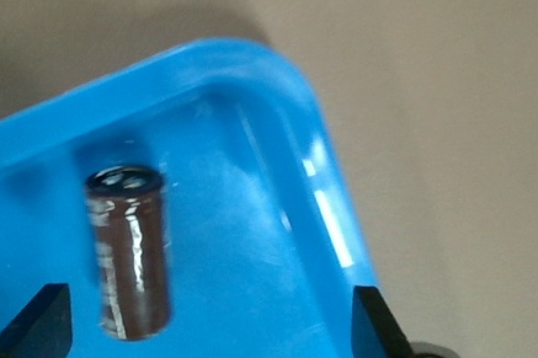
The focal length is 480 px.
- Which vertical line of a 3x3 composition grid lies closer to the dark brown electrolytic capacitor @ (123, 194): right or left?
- Left.
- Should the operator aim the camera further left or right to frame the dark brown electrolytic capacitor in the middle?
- Left.
